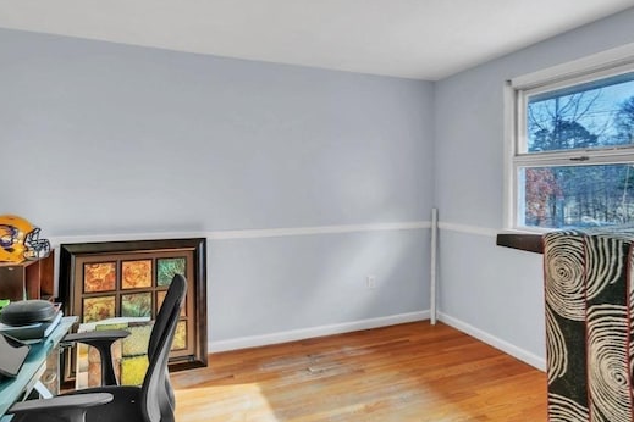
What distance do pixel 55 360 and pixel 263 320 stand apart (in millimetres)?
1432

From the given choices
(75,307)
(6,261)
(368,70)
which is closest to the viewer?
(6,261)

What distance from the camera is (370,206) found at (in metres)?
3.76

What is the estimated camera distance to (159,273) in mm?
3095

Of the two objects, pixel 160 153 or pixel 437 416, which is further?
pixel 160 153

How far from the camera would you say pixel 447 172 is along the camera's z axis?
3.81 m

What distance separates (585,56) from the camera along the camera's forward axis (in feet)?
8.18

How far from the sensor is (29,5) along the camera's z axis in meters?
2.40

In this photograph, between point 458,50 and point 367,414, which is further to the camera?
point 458,50

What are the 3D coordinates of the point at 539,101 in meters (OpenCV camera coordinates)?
(1.67, -0.82, 2.99)

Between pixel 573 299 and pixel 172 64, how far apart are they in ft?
10.1

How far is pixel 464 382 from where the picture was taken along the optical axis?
277 cm

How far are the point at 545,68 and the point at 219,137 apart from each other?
243 cm

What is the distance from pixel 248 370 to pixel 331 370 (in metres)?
0.59

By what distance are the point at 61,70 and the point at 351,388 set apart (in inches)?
113

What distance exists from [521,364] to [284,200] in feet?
7.20

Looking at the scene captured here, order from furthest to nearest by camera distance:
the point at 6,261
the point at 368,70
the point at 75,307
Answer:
the point at 368,70, the point at 75,307, the point at 6,261

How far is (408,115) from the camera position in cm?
385

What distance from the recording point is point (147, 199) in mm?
3110

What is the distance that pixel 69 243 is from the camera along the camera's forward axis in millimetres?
2919

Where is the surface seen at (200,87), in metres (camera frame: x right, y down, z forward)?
(-0.88, -0.95, 3.19)

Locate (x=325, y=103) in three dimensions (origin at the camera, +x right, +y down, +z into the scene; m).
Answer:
(0.08, -0.93, 3.55)

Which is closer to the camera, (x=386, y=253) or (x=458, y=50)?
(x=458, y=50)
